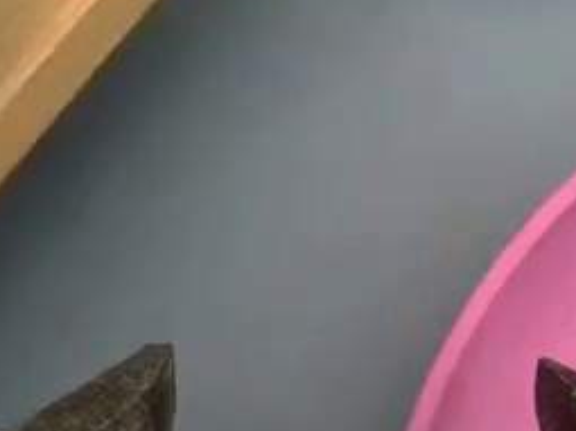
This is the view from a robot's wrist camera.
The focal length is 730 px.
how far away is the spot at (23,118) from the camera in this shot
4.2 inches
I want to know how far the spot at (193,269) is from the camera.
5.5 inches
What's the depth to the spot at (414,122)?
5.8 inches
